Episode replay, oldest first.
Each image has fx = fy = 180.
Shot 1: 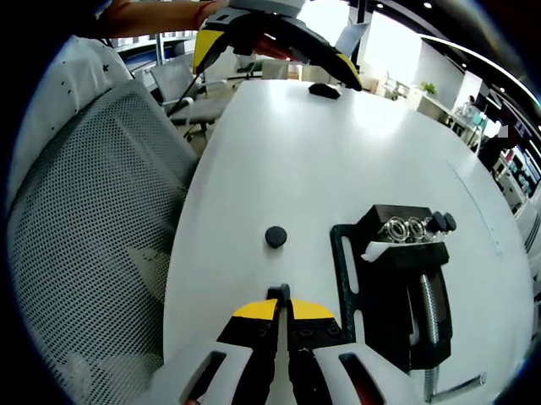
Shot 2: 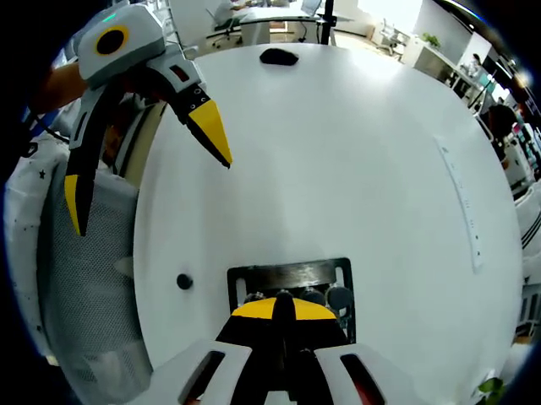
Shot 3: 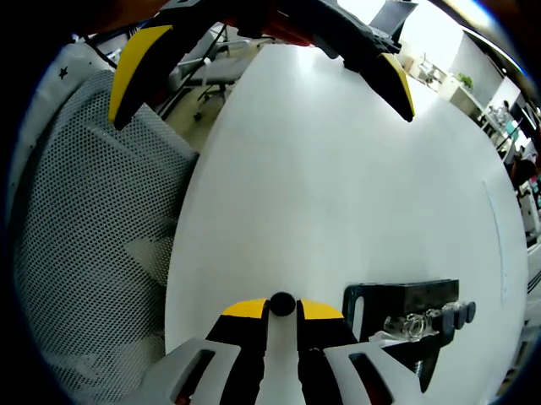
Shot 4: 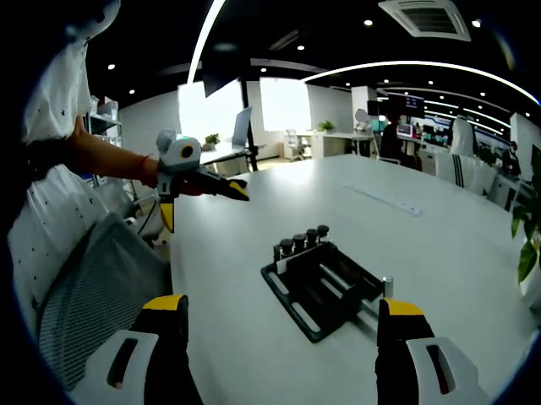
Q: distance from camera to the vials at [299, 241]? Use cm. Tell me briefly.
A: I'd estimate 25.2 centimetres.
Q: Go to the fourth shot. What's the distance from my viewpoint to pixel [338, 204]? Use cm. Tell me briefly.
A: It's roughly 48.6 centimetres from the lens.
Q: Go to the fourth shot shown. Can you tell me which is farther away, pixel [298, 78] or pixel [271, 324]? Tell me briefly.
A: Probably pixel [298, 78].
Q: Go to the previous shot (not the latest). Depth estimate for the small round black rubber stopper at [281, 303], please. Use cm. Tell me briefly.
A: I'd say 11.9 centimetres.
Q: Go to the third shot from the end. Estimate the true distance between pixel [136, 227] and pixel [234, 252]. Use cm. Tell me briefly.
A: ~16.6 centimetres
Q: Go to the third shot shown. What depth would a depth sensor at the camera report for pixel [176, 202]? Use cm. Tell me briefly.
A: Estimated at 17.0 centimetres.
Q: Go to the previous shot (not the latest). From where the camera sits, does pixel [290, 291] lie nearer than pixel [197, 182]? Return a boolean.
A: True
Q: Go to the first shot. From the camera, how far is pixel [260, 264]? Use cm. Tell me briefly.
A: Somewhere near 15.1 centimetres.
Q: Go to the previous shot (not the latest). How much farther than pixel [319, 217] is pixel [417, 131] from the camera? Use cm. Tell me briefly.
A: About 6.5 centimetres further away.
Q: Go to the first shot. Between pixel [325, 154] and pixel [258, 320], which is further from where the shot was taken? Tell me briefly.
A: I think pixel [325, 154].
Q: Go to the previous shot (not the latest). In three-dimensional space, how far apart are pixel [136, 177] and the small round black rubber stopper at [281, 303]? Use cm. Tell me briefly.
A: It comes to 16.3 centimetres.
